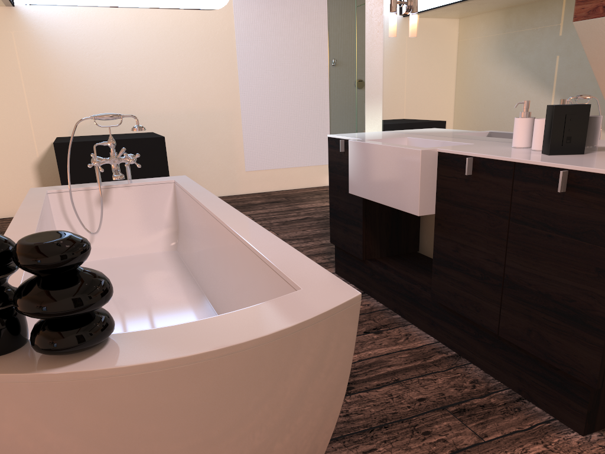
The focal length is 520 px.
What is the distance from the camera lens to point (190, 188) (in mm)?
2534

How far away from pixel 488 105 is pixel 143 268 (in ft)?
5.77

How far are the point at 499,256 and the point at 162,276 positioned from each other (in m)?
1.46

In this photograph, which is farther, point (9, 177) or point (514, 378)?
point (9, 177)

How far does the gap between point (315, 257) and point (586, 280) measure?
2.20m

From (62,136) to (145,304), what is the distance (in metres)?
3.78

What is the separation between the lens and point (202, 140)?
18.7 ft

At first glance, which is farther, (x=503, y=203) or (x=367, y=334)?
(x=367, y=334)

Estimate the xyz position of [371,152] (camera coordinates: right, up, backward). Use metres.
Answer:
(0.32, 0.44, -2.40)

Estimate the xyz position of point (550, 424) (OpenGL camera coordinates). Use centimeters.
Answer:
(83, -59, -175)

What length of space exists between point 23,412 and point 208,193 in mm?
1580

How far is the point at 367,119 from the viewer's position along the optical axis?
3.31m

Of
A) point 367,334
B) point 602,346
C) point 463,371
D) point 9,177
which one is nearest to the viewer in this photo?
point 602,346

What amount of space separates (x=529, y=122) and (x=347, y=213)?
1155mm

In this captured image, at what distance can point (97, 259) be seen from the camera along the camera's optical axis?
2.69 m

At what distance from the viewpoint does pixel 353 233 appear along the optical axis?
2886 millimetres

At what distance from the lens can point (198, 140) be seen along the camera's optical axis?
5683 mm

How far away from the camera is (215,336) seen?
950 mm

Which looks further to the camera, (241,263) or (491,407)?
(491,407)

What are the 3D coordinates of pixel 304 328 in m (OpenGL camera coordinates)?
(0.00, -0.16, -1.01)

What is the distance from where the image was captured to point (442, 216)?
2.11 meters

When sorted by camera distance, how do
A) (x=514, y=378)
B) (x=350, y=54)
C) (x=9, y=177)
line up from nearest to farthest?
(x=514, y=378) → (x=9, y=177) → (x=350, y=54)

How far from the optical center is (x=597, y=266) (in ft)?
4.87
